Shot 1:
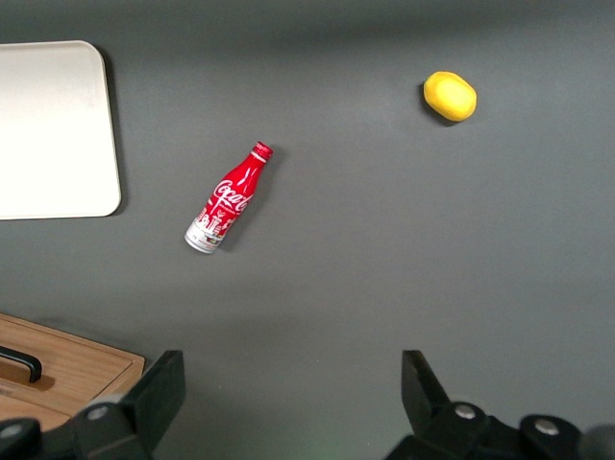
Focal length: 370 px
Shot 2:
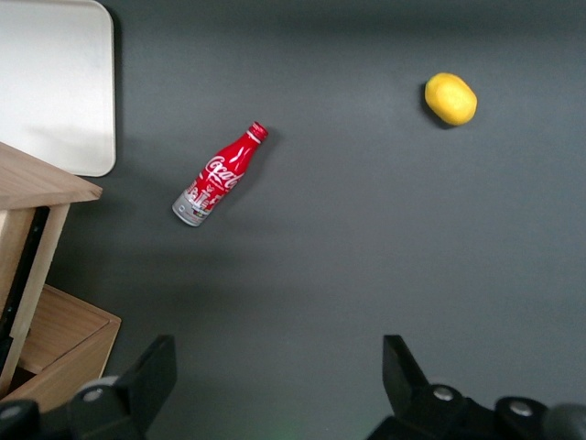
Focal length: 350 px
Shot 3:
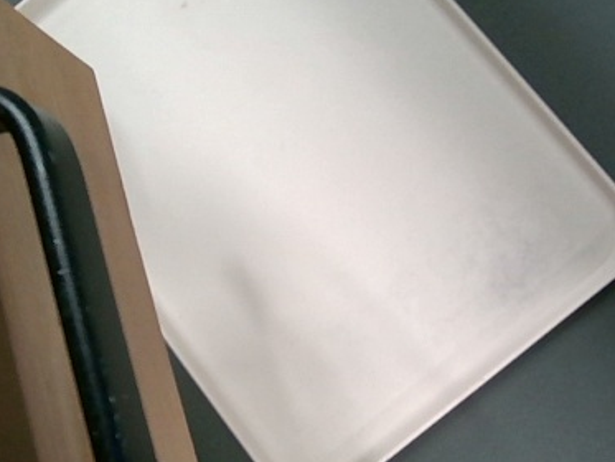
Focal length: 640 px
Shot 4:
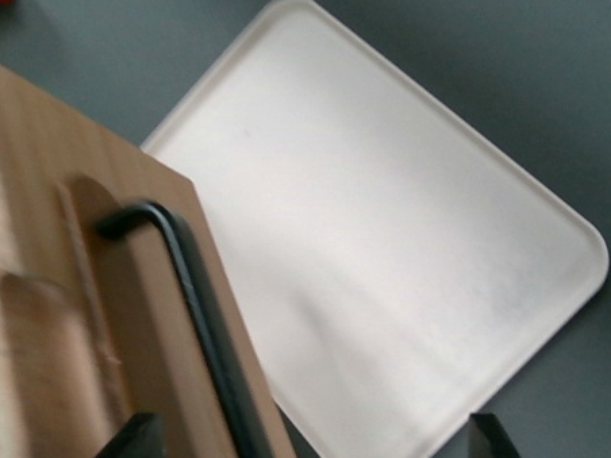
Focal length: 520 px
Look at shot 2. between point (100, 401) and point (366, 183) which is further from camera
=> Point (366, 183) is the more distant one.
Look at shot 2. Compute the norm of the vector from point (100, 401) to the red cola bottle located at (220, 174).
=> approx 46.1 cm
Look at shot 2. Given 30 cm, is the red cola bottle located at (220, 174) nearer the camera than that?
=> Nope.
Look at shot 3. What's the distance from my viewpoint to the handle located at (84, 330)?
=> About 12.7 cm.
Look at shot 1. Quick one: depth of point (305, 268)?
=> 62.1 cm, roughly.
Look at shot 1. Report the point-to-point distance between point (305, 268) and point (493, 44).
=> Estimated: 45.5 cm.
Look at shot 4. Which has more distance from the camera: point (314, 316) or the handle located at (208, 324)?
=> Point (314, 316) is the more distant one.
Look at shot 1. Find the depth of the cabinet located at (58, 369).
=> About 56.5 cm.
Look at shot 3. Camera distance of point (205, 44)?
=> Around 44.0 cm.
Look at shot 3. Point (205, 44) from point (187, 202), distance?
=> That's roughly 10.6 cm.
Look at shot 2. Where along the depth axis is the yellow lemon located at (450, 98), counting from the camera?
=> Close to 50.5 cm.
